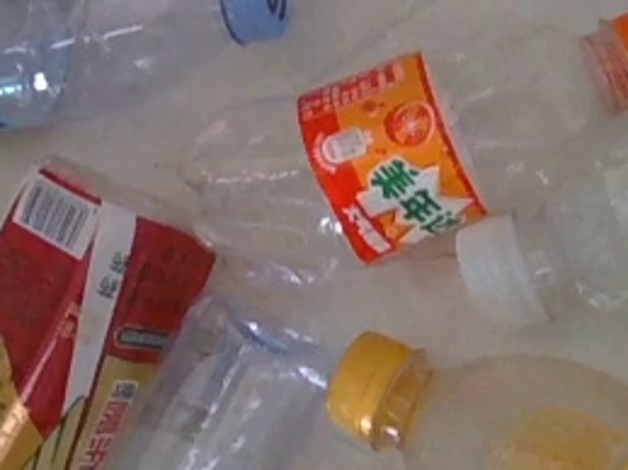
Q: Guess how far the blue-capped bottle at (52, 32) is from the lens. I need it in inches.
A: Approximately 13.4 inches
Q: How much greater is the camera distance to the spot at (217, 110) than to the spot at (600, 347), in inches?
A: Approximately 2.6 inches
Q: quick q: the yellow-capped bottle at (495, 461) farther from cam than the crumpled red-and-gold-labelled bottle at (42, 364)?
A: No
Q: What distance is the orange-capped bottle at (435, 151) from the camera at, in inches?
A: Approximately 11.0 inches
